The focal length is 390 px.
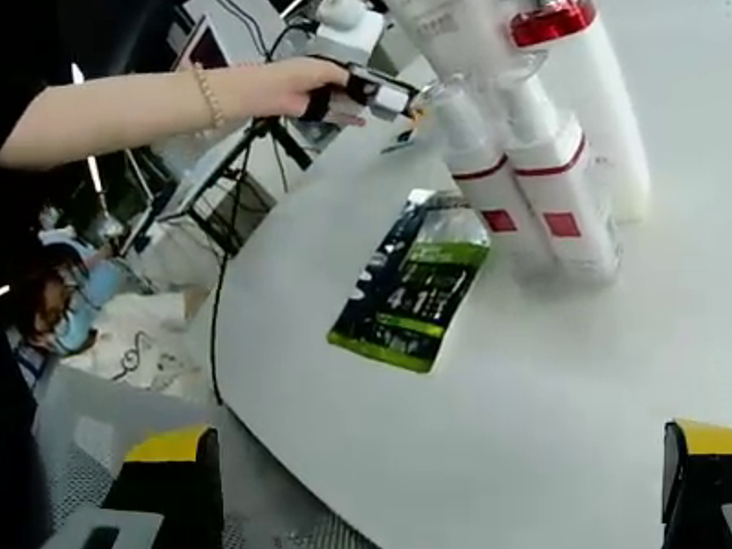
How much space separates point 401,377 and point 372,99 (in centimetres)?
30.6

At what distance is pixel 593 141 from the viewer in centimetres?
15.1

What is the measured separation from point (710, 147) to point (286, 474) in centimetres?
36.9

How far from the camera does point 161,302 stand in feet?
3.017

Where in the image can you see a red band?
(553, 13)

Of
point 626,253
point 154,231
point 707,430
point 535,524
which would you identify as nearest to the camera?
point 707,430

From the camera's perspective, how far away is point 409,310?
25.9cm

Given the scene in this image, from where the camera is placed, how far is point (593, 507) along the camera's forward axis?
113 millimetres

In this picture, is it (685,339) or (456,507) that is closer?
(685,339)

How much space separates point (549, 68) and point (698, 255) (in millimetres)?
120

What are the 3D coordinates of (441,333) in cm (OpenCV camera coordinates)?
(4.5, 3.6, 22.7)

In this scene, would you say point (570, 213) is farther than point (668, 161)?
No

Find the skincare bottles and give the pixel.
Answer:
(548, 132)

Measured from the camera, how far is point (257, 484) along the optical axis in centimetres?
25.6

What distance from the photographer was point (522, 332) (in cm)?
19.2

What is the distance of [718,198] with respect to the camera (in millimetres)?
145

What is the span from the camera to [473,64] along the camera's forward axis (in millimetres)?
168

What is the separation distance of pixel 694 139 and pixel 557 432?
8.40 inches

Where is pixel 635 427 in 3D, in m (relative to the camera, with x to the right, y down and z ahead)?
(0.107, 0.065, 0.121)
